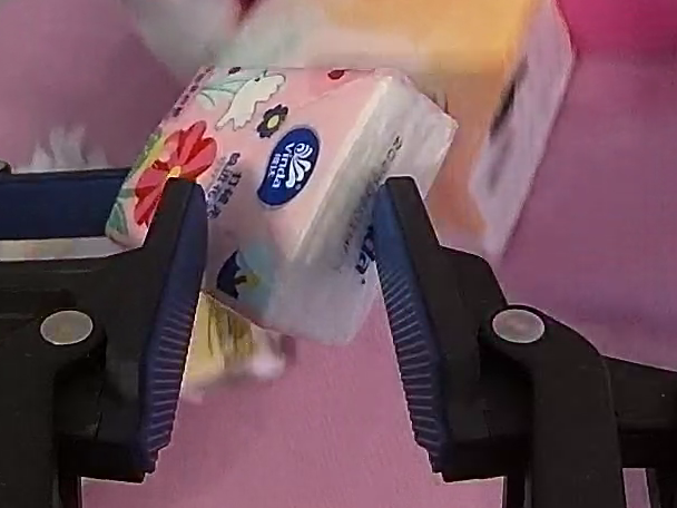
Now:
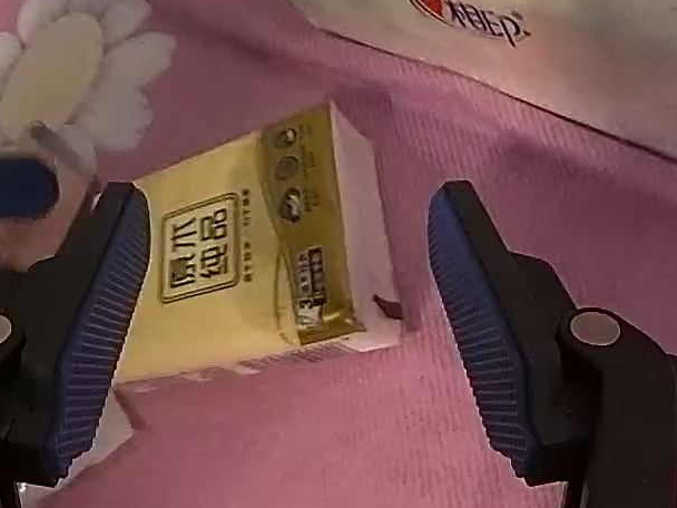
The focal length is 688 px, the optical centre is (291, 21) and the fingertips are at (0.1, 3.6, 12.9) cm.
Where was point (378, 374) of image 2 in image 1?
[277, 397]
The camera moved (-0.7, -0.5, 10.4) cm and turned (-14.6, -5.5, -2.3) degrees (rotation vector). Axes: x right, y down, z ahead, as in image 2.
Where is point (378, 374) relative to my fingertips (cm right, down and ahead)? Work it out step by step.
Same point in image 1: (277, 397)
Lens distortion: too large to triangulate
Estimated depth ≈ 13.0 cm
Right of the camera ≈ 1.8 cm
Down from the camera ≈ 7.4 cm
From the fingertips = (right, down, depth) − fingertips = (1.8, 7.4, 13.0) − (0.1, 3.6, 12.9) = (1.7, 3.8, 0.1) cm
Would the fingertips close on that exact spot? no
